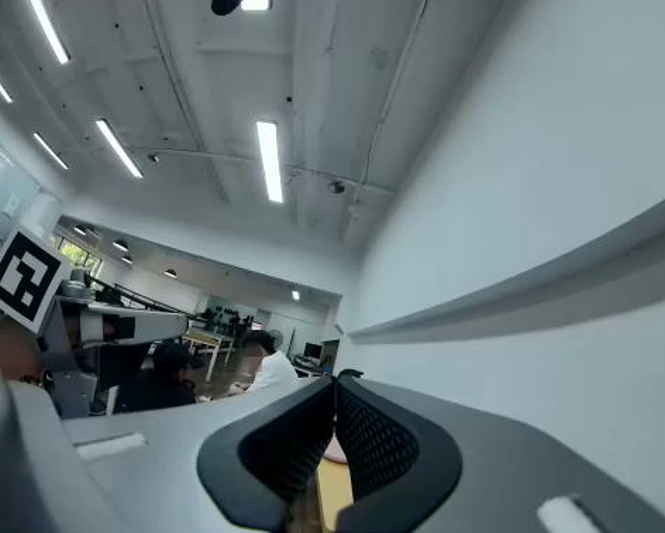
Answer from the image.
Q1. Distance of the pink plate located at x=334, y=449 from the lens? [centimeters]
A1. 74.6 centimeters

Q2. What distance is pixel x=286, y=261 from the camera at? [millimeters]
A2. 3694 millimeters

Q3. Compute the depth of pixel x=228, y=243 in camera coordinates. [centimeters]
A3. 361.3 centimeters

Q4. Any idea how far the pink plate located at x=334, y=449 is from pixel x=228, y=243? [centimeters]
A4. 364.2 centimeters

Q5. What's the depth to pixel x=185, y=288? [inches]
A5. 201.7 inches

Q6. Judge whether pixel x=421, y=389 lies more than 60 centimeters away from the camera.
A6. yes

